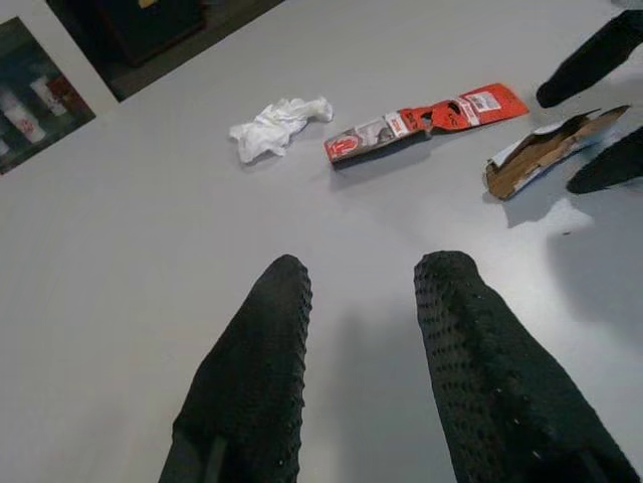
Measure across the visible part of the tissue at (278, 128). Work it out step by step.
Actual span ≈ 9.5 cm
Endpoints: (238, 152), (327, 100)
Apparent span = √((327 - 238)² + (152 - 100)²) = 103 px
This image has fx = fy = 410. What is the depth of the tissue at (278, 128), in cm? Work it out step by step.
Depth = focal length × actual span / apparent span = 410 × 9.5 / 103 = 37.8 cm
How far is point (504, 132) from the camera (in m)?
0.307
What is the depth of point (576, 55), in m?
0.223
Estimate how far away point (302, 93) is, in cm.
43.8
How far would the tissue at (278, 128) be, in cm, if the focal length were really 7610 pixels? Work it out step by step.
Depth = focal length × actual span / apparent span = 7610 × 9.5 / 103 = 701.9 cm
